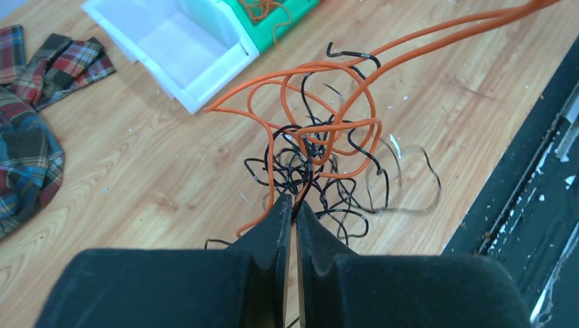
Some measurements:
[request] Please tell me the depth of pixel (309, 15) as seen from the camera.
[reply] 44.0 cm or so.
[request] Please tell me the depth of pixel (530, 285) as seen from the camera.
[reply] 31.1 cm or so.
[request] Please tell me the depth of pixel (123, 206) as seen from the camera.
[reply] 35.3 cm or so.
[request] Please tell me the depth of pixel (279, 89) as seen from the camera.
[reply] 40.0 cm or so.
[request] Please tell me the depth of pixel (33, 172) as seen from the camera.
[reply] 34.7 cm or so.
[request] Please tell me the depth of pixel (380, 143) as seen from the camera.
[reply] 37.0 cm or so.
